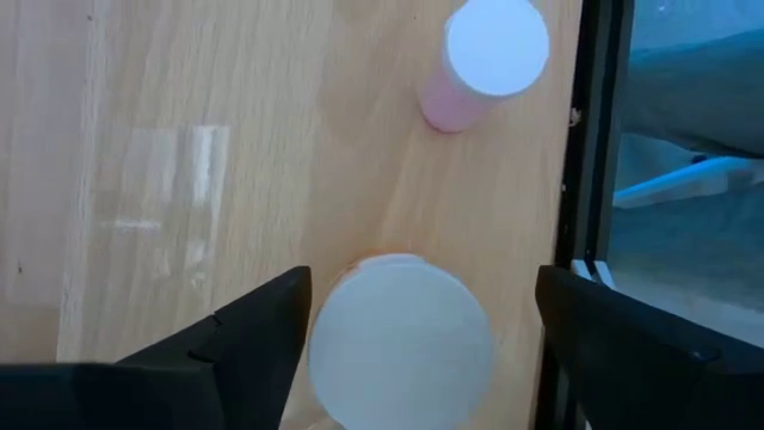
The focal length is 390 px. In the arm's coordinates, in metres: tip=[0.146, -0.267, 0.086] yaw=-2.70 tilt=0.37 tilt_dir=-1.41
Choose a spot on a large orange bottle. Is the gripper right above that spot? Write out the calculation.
Large orange bottle: at (400, 341)
Going straight down, the gripper lands at: (421, 285)
Gap right in the picture ≈ -0.008 m
Gap up in the picture ≈ -0.010 m
Picture right, in the arm's axes = (cos(yaw), sin(yaw)) = (cos(-2.70), sin(-2.70)) = (-0.904, -0.427)
Picture up, in the arm's axes = (-sin(yaw), cos(yaw)) = (0.427, -0.904)
Move = gap right × picture right + gap up × picture up = -0.008 × (-0.904, -0.427) + (-0.010) × (0.427, -0.904) = (0.003, 0.012) m
Target = tip + move = (0.146, -0.267) + (0.003, 0.012) = (0.149, -0.255) m
Distance to move = √(0.003² + 0.012²) = 0.012 m
Lined up (within 0.02 m)? 0.012 < 0.02, so yes
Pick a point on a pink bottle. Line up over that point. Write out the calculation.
Pink bottle: at (478, 65)
Going straight down, the gripper lands at: (421, 285)
Gap right in the picture ≈ 0.012 m
Gap up in the picture ≈ 0.058 m
Picture right, in the arm's axes = (cos(yaw), sin(yaw)) = (cos(-2.70), sin(-2.70)) = (-0.904, -0.427)
Picture up, in the arm's axes = (-sin(yaw), cos(yaw)) = (0.427, -0.904)
Move = gap right × picture right + gap up × picture up = 0.012 × (-0.904, -0.427) + 0.058 × (0.427, -0.904) = (0.014, -0.058) m
Target = tip + move = (0.146, -0.267) + (0.014, -0.058) = (0.160, -0.325) m
Distance to move = √(0.014² + (-0.058)²) = 0.060 m
Lined up before the move (within 0.02 m)? 0.060 ≥ 0.02, so no
